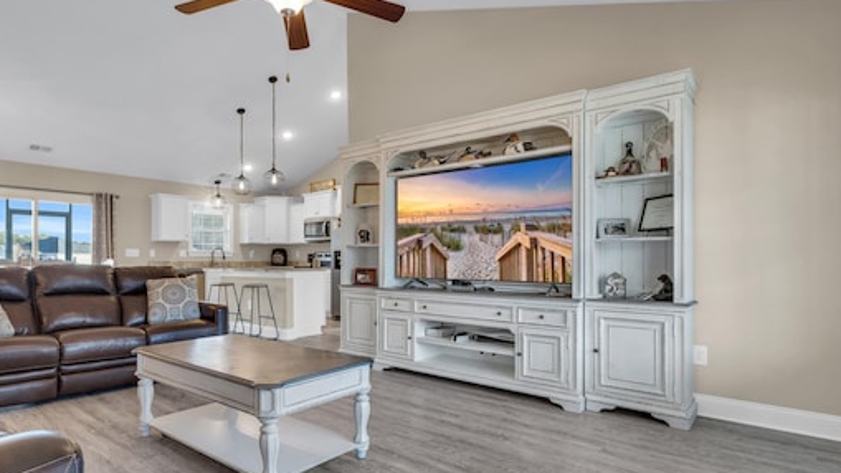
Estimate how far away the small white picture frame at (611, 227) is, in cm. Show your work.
Endpoints: (596, 229), (630, 227)
Actual size ~ 24.9 cm
Size in the image = sqrt((630 - 596)**2 + (229 - 227)**2) = 34 px
Focal length ~ 490 px
Depth = focal length * actual size / size in the image = 490 * 24.9 / 34 = 358.9 cm
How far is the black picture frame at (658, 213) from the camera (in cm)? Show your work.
Endpoints: (655, 196), (655, 231)
Actual size ~ 24.7 cm
Size in the image = 231 - 196 = 35 px
Depth = focal length * actual size / size in the image = 490 * 24.7 / 35 = 345.8 cm
